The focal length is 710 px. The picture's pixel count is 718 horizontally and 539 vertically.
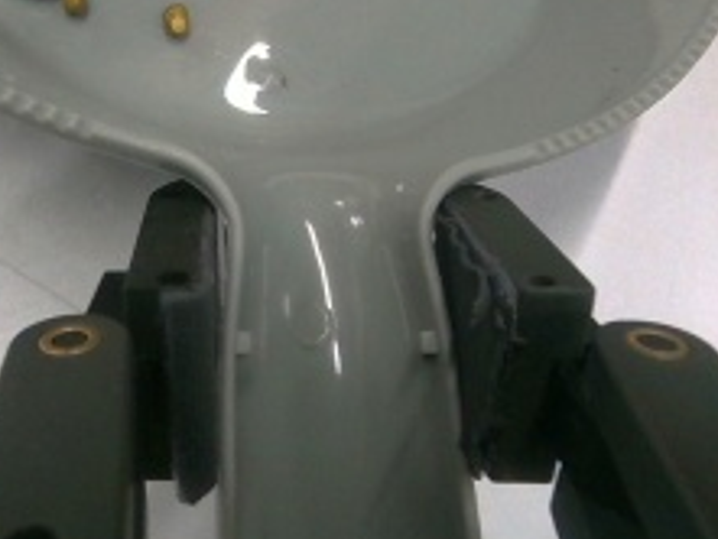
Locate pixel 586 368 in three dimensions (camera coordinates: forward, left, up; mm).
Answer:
(80, -25, -11)

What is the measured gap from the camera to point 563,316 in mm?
80

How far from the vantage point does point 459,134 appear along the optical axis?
0.12 meters

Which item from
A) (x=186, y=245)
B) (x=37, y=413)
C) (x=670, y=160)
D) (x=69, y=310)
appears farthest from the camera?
(x=670, y=160)

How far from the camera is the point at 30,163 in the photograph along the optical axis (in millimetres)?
123

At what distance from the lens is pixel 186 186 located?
0.337 ft

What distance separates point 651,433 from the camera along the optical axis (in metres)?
0.07

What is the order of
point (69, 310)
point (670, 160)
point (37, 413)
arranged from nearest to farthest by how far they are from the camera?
point (37, 413) → point (69, 310) → point (670, 160)

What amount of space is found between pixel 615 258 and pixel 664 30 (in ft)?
0.16

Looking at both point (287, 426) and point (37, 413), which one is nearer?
point (37, 413)

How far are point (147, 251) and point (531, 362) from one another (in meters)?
0.05

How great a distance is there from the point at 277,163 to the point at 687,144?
0.326 ft

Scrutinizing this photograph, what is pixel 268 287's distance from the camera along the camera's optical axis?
0.10 m

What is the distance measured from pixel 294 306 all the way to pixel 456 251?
23 mm

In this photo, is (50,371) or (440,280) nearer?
(50,371)

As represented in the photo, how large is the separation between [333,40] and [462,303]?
0.209 feet

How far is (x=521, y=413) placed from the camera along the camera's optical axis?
0.274 ft

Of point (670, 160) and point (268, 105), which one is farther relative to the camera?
point (670, 160)

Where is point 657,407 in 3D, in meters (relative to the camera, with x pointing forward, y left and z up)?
(0.070, -0.028, -0.013)

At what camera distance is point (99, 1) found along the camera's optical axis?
4.69 inches

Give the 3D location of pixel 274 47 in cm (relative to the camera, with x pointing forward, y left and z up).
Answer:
(12.8, 1.6, 4.0)

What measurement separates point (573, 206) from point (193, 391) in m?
0.10

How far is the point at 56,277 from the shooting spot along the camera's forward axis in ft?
0.39
